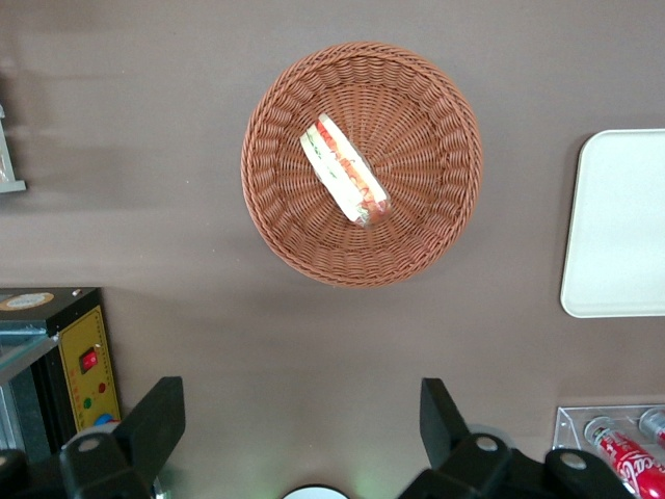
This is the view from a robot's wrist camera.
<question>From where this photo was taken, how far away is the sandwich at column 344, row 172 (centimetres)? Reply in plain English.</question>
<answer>Somewhere near 44.8 cm.</answer>
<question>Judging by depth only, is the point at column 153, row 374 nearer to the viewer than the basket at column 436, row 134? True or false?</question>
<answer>False</answer>
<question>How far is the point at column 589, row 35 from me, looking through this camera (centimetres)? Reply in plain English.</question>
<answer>50.4 cm from the camera.</answer>
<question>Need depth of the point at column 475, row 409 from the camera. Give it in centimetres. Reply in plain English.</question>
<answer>About 64.3 cm.</answer>
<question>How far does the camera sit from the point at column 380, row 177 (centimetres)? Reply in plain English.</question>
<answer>About 53.3 cm from the camera.</answer>
